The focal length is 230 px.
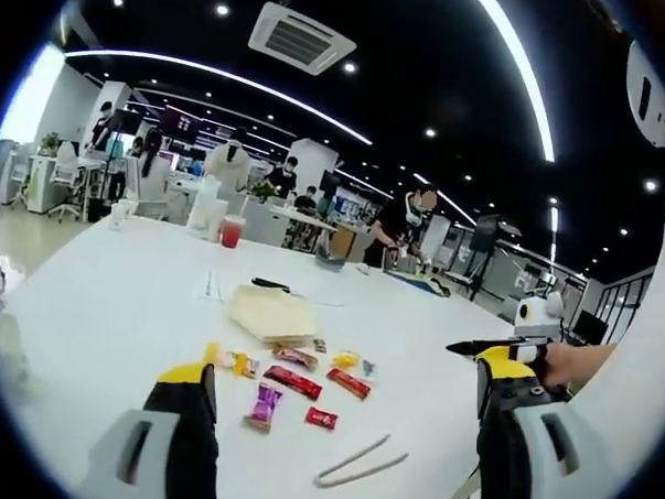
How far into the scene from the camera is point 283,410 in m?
0.274

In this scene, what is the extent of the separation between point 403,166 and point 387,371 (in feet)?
18.047

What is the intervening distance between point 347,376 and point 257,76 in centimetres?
411.6

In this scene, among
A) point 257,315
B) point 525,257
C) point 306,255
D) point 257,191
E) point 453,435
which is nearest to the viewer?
point 453,435

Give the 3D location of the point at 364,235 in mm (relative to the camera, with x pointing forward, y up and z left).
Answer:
(5045, 314, -697)

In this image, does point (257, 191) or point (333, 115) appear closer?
point (257, 191)

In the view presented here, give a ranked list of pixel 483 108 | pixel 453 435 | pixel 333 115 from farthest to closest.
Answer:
pixel 333 115 > pixel 483 108 > pixel 453 435

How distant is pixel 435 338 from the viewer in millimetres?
711

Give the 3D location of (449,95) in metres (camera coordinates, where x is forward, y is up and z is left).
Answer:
(2.207, 1.991, -1.458)

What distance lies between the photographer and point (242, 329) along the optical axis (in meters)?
0.431

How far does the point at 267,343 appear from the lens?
0.423m

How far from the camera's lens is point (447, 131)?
3.059 meters

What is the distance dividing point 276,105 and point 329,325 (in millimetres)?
5364

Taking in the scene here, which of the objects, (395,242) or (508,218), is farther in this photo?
(508,218)

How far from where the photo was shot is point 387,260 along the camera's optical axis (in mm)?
1709

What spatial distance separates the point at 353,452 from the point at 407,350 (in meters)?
0.392

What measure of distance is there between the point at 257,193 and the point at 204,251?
2.628m

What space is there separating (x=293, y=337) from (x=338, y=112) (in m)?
4.324

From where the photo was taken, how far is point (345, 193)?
6.051 m

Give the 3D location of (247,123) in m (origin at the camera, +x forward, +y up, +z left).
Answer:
(5.526, 3.516, 2.405)

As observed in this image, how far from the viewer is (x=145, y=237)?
62.4cm

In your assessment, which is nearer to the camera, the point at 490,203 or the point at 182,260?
the point at 182,260

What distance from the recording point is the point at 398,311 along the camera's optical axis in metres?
0.878
